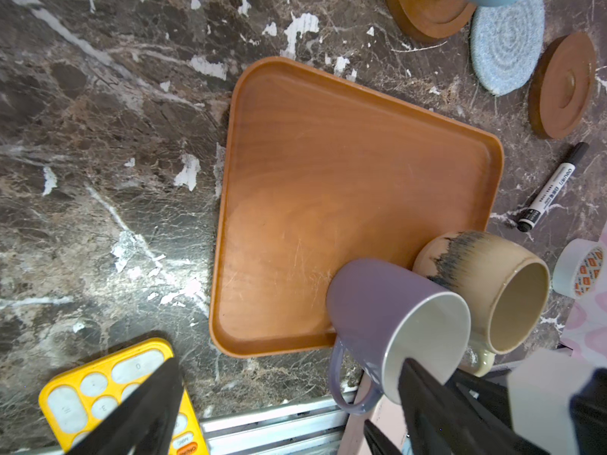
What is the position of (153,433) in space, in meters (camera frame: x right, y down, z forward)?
(-0.046, 0.059, 0.075)

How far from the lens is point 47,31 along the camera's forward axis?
13.1 cm

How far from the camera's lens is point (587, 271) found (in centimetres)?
45.7

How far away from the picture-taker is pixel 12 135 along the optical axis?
0.440 feet

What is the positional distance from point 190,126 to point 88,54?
63mm

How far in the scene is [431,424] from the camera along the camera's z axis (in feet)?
0.266

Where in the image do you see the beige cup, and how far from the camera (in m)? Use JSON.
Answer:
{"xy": [485, 287], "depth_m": 0.214}

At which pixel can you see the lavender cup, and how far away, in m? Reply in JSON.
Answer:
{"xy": [386, 315], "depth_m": 0.182}

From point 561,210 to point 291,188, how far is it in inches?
17.60

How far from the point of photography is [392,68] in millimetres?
230

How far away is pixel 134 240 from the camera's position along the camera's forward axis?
17.2cm

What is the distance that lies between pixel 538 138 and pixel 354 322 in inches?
13.53

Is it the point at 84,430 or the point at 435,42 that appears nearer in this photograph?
the point at 84,430

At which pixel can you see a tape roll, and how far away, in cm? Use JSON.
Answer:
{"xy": [580, 267], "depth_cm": 42.3}

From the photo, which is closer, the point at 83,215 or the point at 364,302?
the point at 83,215

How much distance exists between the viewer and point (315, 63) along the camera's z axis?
0.654 feet

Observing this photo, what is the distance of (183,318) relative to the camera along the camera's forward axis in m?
0.199

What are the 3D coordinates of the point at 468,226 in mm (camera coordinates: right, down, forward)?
(196, -1, 317)

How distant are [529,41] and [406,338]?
0.319 meters

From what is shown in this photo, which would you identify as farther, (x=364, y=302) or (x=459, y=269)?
(x=459, y=269)
